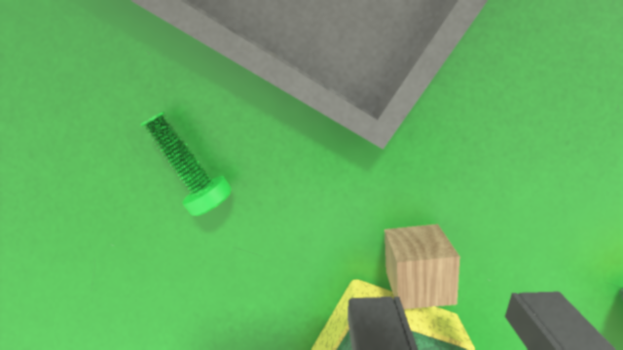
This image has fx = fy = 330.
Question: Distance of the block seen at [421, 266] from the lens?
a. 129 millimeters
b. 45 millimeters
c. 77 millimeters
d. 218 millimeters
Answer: a

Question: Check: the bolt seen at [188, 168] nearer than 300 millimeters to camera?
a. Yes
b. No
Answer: a

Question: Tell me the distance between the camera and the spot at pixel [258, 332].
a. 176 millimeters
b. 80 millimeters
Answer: a

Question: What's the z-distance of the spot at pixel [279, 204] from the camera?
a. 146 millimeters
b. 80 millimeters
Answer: a

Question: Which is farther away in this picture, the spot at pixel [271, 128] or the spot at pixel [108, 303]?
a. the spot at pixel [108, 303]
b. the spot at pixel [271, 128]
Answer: a

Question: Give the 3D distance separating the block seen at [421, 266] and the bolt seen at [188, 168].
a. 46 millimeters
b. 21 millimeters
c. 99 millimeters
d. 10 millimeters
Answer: c

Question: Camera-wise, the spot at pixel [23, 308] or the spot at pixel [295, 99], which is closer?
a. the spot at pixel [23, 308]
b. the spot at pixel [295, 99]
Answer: b

